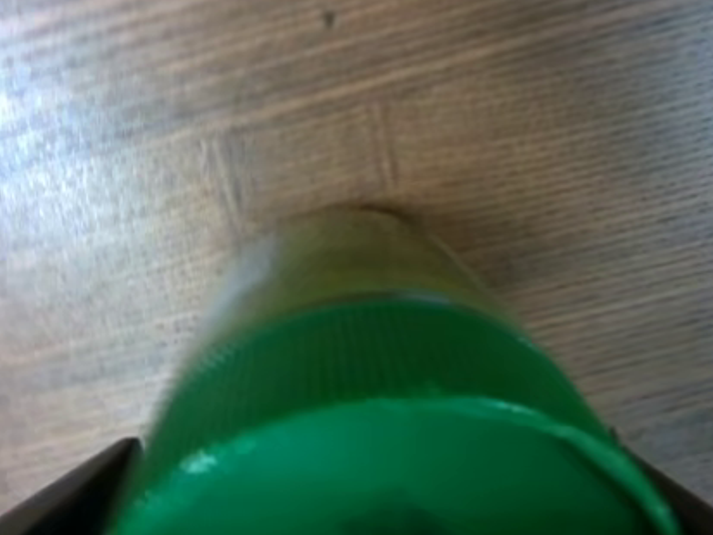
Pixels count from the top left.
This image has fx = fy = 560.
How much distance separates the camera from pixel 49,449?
143 millimeters.

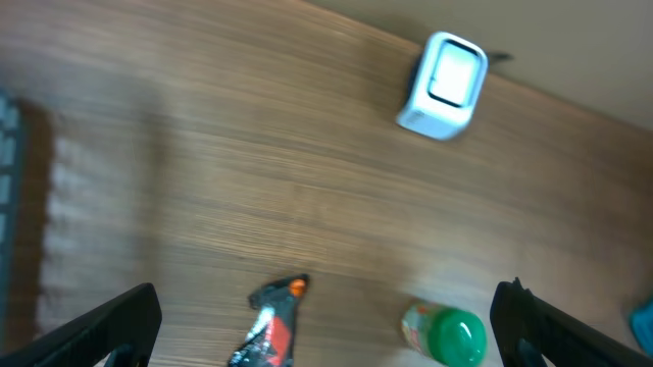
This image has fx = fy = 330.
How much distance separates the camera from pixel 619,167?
634 millimeters.

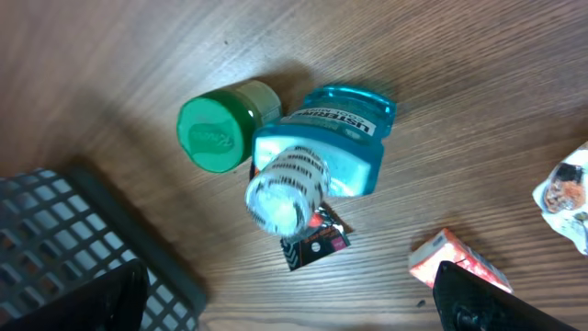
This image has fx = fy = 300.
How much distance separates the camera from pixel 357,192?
159 millimeters.

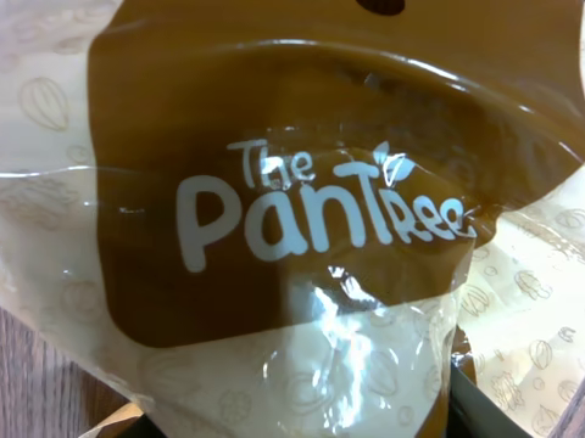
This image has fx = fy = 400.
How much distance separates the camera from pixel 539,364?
88 millimeters.

